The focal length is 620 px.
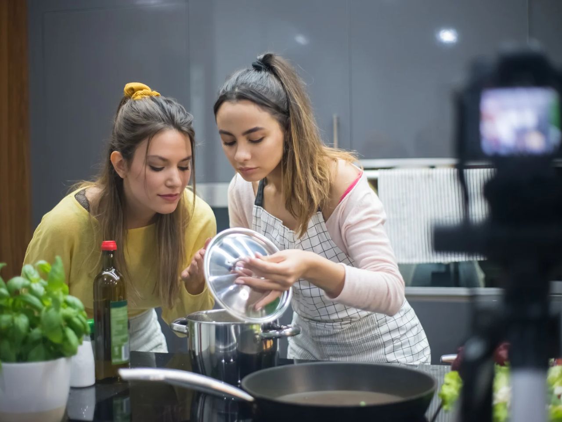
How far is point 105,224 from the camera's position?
1519 millimetres

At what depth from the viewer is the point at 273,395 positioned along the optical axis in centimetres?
84

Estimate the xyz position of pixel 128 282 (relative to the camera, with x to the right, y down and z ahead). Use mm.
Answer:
(-383, 181, 1559)

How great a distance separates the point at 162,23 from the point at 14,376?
7.24 ft

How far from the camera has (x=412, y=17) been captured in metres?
2.43

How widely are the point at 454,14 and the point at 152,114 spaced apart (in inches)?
56.7

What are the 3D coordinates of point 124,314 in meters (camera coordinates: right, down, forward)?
(-0.28, 0.18, 1.11)

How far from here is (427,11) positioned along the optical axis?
2.41m

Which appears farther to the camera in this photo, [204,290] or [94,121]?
[94,121]

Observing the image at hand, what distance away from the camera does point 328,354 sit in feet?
5.01

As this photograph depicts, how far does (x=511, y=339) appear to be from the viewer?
0.46 meters

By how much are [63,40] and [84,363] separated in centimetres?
223

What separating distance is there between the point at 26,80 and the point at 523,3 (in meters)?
2.21

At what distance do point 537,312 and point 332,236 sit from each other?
1015 mm

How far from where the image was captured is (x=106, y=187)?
62.1 inches

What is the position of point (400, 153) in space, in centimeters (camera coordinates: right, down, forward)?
(48, -23, 246)

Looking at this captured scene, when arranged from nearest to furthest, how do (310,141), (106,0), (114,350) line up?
(114,350)
(310,141)
(106,0)

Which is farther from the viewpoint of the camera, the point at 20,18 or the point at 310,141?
the point at 20,18

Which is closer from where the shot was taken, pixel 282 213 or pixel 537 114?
pixel 537 114

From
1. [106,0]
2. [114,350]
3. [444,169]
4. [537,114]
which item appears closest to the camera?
[537,114]

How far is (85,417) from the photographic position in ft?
2.97

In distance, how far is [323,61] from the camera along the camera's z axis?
2535 millimetres

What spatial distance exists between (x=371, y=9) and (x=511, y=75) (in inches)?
85.8
